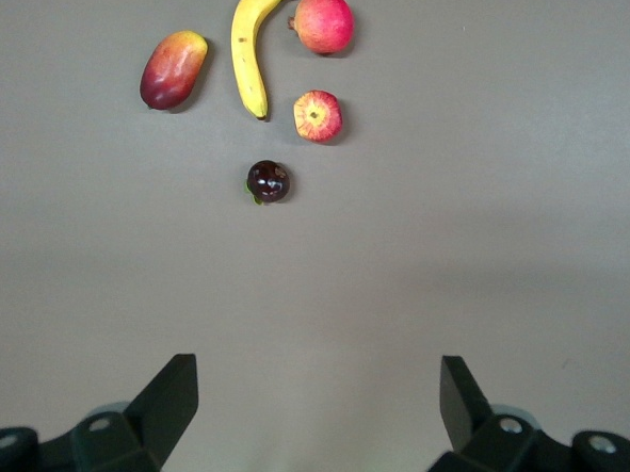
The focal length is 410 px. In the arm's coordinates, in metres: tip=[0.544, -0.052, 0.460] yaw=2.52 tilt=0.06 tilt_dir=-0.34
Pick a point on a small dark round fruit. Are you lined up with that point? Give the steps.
Small dark round fruit: pixel (269, 178)
Going straight down, the gripper lands at: (354, 230)
Gap right in the picture ≈ -0.116 m
Gap up in the picture ≈ 0.080 m
Picture right, in the arm's axes = (cos(yaw), sin(yaw)) = (cos(2.52), sin(2.52)) = (-0.813, 0.582)
Picture up, in the arm's axes = (-sin(yaw), cos(yaw)) = (-0.582, -0.813)
Move = gap right · picture right + gap up · picture up = -0.116 · (-0.813, 0.582) + 0.080 · (-0.582, -0.813) = (0.048, -0.133) m
Goal = tip + move = (0.544, -0.052) + (0.048, -0.133) = (0.592, -0.185) m
Distance to move = √(0.048² + (-0.133)²) = 0.141 m
Lined up (within 0.02 m)? 0.141 ≥ 0.02, so no
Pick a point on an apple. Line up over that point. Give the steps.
Apple: pixel (318, 119)
Going straight down, the gripper lands at: (354, 230)
Gap right in the picture ≈ -0.044 m
Gap up in the picture ≈ 0.156 m
Picture right, in the arm's axes = (cos(yaw), sin(yaw)) = (cos(2.52), sin(2.52)) = (-0.813, 0.582)
Picture up, in the arm's axes = (-sin(yaw), cos(yaw)) = (-0.582, -0.813)
Move = gap right · picture right + gap up · picture up = -0.044 · (-0.813, 0.582) + 0.156 · (-0.582, -0.813) = (-0.055, -0.152) m
Goal = tip + move = (0.544, -0.052) + (-0.055, -0.152) = (0.489, -0.204) m
Distance to move = √((-0.055)² + (-0.152)²) = 0.162 m
Lined up before the move (within 0.02 m)? 0.162 ≥ 0.02, so no
